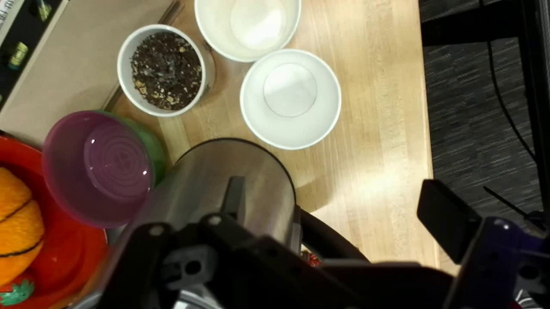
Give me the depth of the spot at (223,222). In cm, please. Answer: approx. 11.2 cm
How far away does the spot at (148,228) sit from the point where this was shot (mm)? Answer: approx. 104 mm
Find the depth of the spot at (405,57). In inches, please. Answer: approx. 12.4 in
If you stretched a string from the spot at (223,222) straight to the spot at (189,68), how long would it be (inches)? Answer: approx. 8.5 in
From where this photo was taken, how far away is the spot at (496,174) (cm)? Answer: approx. 138.4 cm
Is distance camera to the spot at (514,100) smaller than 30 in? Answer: no
